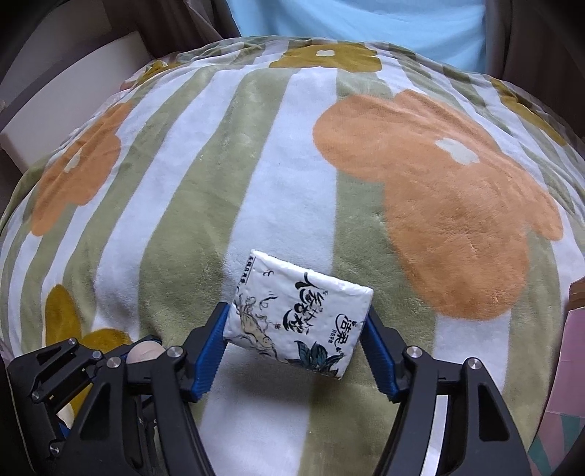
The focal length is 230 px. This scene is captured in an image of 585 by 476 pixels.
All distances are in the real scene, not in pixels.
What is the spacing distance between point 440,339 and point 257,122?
0.25 meters

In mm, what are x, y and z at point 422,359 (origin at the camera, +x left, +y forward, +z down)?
(-49, 67, 41)

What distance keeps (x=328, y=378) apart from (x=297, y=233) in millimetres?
92

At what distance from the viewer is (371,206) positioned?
0.14 metres

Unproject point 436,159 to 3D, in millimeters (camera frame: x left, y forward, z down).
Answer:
(-122, 151, -77)

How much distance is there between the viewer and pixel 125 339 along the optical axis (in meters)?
0.14

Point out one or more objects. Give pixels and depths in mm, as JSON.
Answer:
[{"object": "white tissue pack", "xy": [298, 312], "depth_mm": 97}]

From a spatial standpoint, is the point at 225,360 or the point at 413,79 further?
the point at 413,79

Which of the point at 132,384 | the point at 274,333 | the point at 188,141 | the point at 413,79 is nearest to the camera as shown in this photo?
the point at 132,384

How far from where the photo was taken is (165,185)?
183 millimetres

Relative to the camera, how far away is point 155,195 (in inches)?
7.05

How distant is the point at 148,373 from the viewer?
2.48 inches

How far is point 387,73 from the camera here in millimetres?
292

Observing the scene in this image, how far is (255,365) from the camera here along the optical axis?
124mm

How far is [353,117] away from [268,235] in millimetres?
160

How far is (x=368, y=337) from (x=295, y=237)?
7.6 centimetres

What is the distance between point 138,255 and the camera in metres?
0.15

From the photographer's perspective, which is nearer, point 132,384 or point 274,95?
point 132,384
